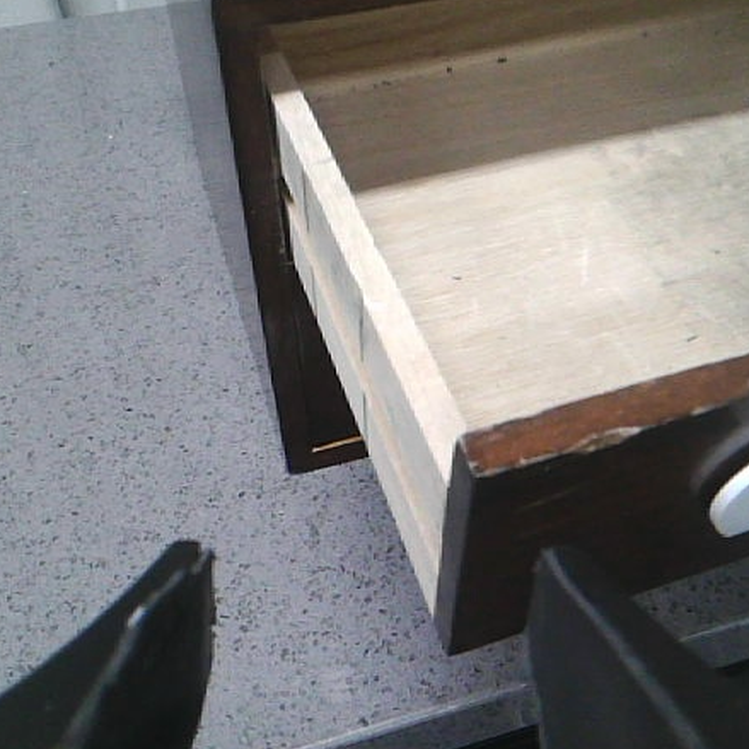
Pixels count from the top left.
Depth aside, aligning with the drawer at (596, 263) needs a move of 7.8cm right and 0.3cm up.
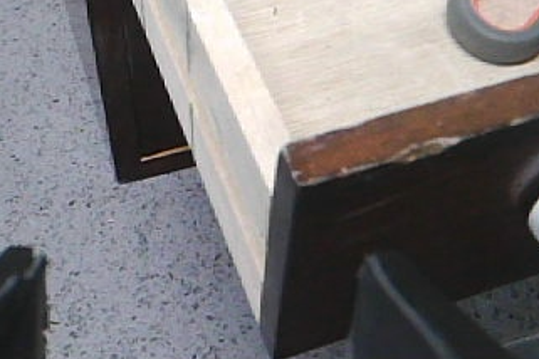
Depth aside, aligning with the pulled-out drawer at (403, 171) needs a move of 3.7cm right and 0.3cm up.
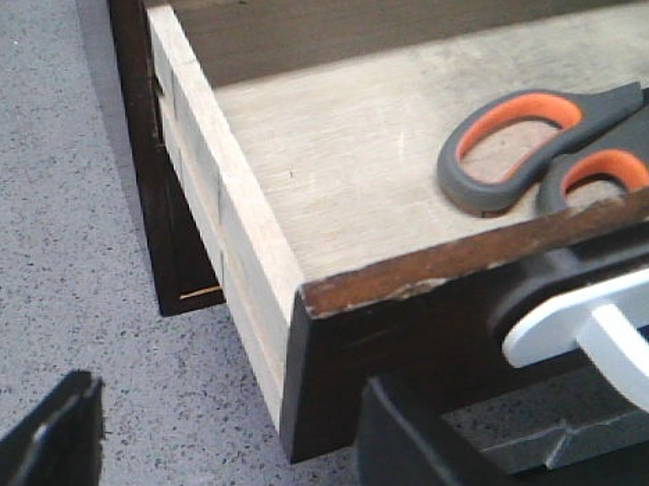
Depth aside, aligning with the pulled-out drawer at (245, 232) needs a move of 0.5cm right and 0.8cm up.
